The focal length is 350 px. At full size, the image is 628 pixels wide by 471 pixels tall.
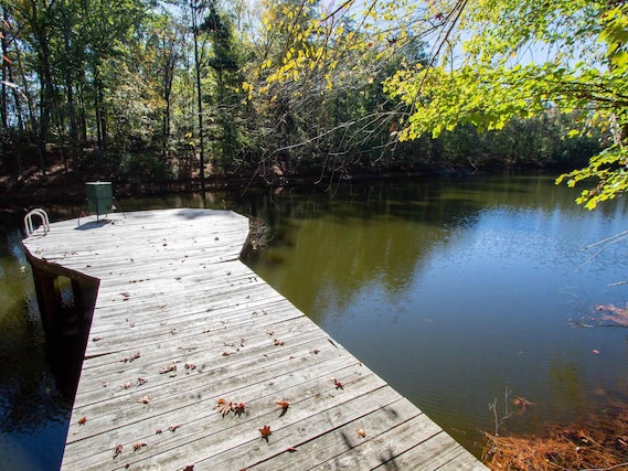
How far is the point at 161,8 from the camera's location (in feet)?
71.1

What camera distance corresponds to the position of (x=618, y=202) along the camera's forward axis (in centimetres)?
1932

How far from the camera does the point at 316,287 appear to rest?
8474mm

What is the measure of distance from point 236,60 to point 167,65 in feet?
15.4

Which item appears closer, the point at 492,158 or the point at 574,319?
the point at 574,319

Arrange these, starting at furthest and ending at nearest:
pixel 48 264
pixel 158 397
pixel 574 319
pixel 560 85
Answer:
pixel 574 319
pixel 48 264
pixel 560 85
pixel 158 397

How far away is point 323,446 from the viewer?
2.17m

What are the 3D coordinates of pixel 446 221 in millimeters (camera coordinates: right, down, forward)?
(5859, -631, 15549)

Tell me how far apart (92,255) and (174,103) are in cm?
1995

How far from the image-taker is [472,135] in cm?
3355

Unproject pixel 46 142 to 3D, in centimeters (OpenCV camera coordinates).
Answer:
(-1554, -538, 1967)

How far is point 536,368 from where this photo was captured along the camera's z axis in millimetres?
5488

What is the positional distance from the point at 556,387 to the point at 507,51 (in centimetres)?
489

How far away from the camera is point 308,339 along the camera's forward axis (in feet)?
11.2

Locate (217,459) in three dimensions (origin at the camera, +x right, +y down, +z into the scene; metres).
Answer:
(-0.57, 1.34, 2.05)

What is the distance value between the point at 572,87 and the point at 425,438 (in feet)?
10.4

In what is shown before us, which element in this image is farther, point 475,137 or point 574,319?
point 475,137

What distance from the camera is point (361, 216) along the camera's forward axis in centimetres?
1628

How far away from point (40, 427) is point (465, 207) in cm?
1888

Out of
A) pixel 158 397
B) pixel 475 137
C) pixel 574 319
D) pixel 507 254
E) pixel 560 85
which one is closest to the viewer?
pixel 158 397

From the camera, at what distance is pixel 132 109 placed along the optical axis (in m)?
18.9

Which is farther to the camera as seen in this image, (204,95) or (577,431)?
(204,95)

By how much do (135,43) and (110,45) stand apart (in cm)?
271
